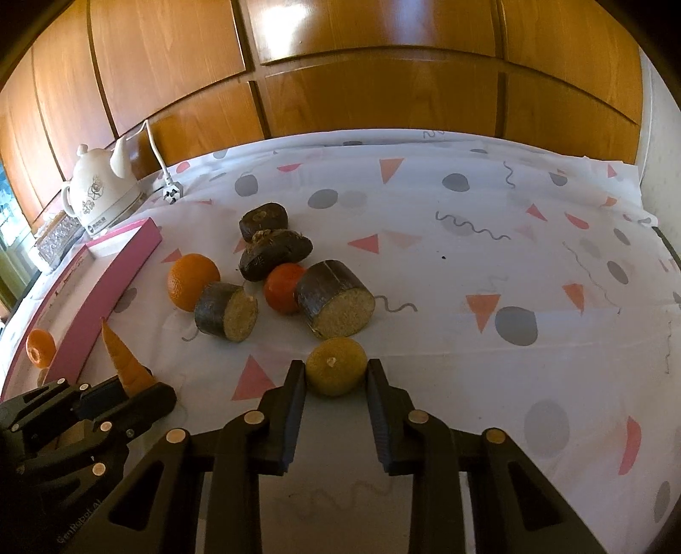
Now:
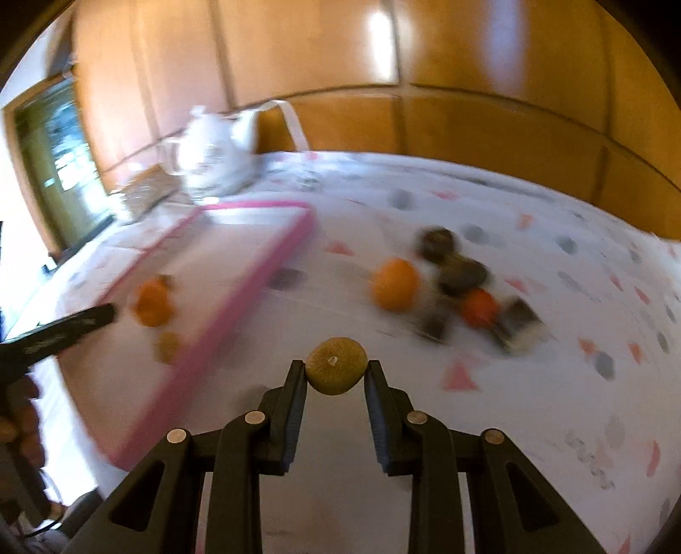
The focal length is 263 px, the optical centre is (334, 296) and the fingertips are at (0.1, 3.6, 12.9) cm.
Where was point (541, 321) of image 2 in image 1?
[362, 288]
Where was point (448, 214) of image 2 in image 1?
[295, 186]
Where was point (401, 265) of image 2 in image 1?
[189, 261]
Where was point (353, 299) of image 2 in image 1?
[171, 308]
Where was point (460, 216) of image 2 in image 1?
[310, 184]
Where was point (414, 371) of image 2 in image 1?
[203, 382]
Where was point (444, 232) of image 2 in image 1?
[269, 208]
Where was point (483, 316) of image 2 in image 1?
[286, 298]
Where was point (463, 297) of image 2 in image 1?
[267, 280]
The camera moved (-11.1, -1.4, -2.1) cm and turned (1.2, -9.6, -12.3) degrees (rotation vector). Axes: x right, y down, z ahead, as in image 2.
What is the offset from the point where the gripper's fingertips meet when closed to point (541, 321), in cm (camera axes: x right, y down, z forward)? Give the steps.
Same point in image 1: (362, 288)
Lens distortion: too large to triangulate
Depth ≈ 13.9 cm
Right of the camera ≈ 14.3 cm
Down from the camera ≈ 1.7 cm
Offset = (right, down, depth) − fingertips = (14.3, 1.7, 13.9) − (0.1, 3.6, 12.9) = (14.2, -1.9, 1.0) cm
Is that point where the fingertips would close? no
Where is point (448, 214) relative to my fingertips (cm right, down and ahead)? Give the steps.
Same point in image 1: (295, 186)
Lens distortion: too large to triangulate
Depth ≈ 28.7 cm
Right of the camera ≈ 13.9 cm
Down from the camera ≈ -10.0 cm
Offset = (right, down, depth) − fingertips = (13.9, -10.0, 28.7) − (0.1, 3.6, 12.9) = (13.8, -13.6, 15.8) cm
Is that point where the fingertips would close? no
